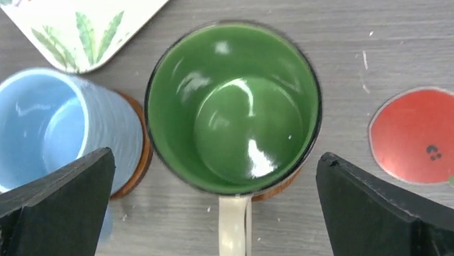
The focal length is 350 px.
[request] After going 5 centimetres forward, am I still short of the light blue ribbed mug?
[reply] Yes.
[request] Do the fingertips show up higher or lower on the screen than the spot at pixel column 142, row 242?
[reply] The fingertips are higher in the 2D image.
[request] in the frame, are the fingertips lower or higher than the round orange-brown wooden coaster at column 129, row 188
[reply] In the frame, the fingertips appear higher than the round orange-brown wooden coaster at column 129, row 188.
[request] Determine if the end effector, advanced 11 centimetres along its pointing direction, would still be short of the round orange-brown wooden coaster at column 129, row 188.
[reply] No.
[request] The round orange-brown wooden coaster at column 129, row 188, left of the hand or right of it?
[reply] I'd say left.
